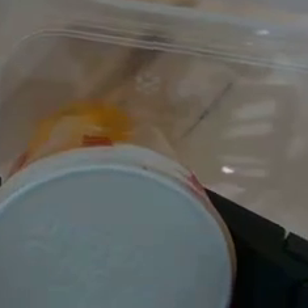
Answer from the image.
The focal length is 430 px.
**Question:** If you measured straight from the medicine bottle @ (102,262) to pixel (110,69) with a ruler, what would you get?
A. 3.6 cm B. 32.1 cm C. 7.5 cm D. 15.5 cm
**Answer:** C

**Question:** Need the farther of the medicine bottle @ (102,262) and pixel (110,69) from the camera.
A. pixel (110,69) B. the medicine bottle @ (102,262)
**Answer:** A

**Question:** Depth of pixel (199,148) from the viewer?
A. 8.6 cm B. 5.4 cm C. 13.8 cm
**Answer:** C

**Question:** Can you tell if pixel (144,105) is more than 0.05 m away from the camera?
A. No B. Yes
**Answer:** B

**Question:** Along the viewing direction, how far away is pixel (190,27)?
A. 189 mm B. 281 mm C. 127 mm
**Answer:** C

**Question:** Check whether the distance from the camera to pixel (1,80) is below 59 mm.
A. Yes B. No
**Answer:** B

